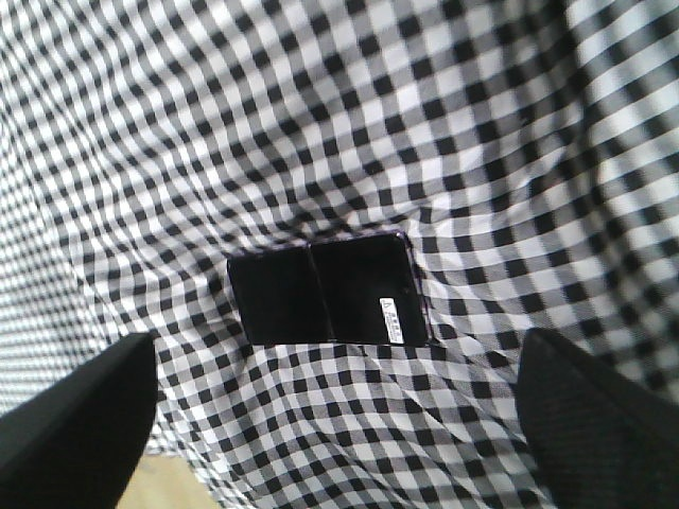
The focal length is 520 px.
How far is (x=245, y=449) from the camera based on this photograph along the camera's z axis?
428mm

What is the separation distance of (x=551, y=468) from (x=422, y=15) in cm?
22.7

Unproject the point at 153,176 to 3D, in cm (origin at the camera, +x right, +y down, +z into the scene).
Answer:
(-14.4, -4.6, 40.4)

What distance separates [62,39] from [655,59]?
1.309 ft

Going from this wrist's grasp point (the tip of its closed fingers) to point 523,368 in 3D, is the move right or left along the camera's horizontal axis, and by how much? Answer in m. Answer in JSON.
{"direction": "right", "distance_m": 0.042}

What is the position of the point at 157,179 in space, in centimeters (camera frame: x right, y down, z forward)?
(-14.1, -4.3, 40.3)

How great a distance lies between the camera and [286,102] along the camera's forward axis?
0.318 meters

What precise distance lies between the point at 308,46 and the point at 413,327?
184 millimetres

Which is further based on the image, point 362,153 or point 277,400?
point 277,400

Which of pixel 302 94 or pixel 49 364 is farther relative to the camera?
pixel 49 364

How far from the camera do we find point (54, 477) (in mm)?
68

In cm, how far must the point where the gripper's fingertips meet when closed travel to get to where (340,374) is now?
27.6

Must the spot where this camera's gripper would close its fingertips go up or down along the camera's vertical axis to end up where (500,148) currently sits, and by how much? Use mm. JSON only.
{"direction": "up", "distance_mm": 76}

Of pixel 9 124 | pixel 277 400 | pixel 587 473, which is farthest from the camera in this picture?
pixel 9 124

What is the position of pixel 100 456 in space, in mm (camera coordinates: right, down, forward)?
(-37, 34, 82)

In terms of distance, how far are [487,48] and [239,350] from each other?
30.5 centimetres

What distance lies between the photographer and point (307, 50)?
29.7 centimetres

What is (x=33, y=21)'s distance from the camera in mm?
417

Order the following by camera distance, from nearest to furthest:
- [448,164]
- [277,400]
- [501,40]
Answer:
[501,40] → [448,164] → [277,400]

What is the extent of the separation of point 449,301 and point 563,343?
0.199 meters

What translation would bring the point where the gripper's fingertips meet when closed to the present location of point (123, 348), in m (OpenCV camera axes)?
(-0.041, -0.009, -0.020)

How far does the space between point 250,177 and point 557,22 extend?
20.5 cm

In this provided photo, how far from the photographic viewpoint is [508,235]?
29.0 cm

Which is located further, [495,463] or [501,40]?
[495,463]

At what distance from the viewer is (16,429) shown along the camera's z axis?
0.074 meters

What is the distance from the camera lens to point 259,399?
0.433 m

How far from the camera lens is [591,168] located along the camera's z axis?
26.2cm
